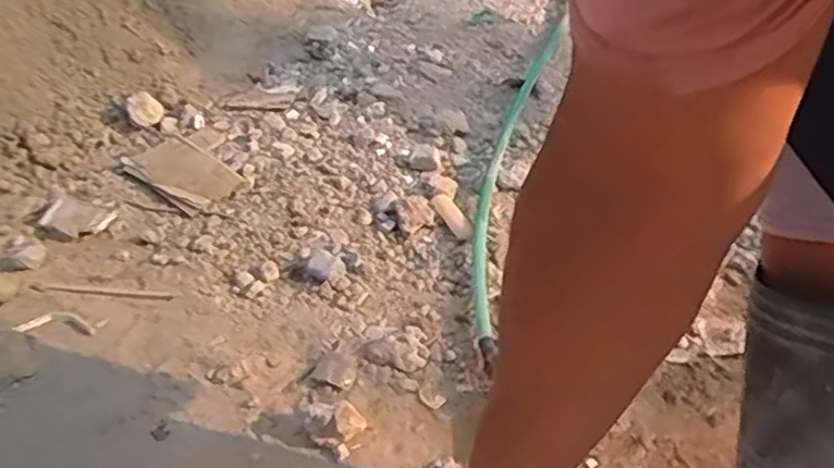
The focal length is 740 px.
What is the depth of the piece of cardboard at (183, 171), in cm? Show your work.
Endpoints: (120, 161), (247, 183)
Actual size ~ 19.8 cm
Apparent size = sqrt((247 - 120)**2 + (183 - 161)**2) = 129 px
Distance = focal length * actual size / apparent size = 740 * 19.8 / 129 = 113.6 cm
